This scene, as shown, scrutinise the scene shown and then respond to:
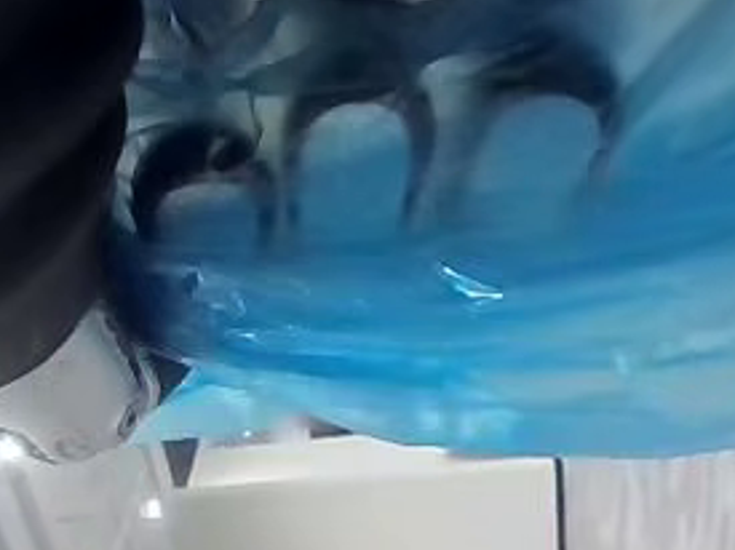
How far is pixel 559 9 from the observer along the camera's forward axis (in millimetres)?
79

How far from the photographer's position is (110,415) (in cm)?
10.4

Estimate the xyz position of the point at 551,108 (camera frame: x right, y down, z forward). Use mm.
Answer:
(18, -17, 87)

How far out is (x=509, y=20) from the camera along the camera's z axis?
79mm

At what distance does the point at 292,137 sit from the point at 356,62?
11 millimetres

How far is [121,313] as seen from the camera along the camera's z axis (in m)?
0.10

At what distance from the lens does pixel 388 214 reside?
0.09m

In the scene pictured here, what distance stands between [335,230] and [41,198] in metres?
0.03

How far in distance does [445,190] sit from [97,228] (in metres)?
0.04

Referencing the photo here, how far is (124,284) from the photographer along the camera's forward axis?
9.8 centimetres

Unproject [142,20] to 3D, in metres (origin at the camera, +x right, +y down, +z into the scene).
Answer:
(-0.020, -0.023, 0.073)

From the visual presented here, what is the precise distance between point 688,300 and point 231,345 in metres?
0.06

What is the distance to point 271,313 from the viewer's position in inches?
3.92

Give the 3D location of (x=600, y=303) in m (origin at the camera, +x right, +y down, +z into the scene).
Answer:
(0.027, 0.003, 0.100)

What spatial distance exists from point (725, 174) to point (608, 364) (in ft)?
0.09

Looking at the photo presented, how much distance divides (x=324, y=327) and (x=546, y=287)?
1.03 inches

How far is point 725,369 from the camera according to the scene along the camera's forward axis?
0.359 feet

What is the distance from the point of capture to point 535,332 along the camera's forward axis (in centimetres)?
10.1
